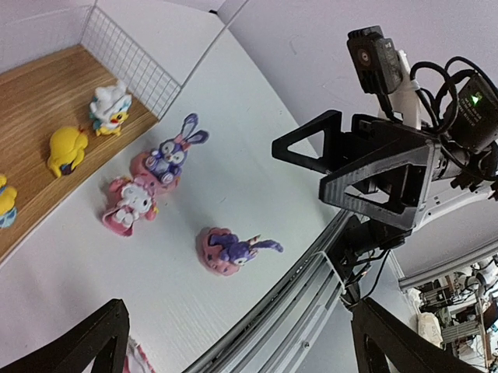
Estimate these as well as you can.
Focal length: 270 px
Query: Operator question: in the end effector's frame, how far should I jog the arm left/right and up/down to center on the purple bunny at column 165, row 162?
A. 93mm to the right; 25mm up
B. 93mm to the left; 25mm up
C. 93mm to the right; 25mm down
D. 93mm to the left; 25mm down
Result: D
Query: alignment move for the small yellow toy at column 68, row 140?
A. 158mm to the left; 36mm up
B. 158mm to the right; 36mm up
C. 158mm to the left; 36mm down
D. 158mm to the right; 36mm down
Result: A
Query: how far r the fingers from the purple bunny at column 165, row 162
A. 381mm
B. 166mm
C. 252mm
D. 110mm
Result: C
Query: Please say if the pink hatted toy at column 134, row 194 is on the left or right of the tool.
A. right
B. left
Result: B
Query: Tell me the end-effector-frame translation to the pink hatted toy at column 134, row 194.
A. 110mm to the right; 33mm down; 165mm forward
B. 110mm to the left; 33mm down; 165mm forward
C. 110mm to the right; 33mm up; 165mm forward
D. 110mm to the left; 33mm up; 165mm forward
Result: B
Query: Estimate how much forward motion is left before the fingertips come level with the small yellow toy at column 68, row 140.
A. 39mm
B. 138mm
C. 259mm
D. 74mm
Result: B
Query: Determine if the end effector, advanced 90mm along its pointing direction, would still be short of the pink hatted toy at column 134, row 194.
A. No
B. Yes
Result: B
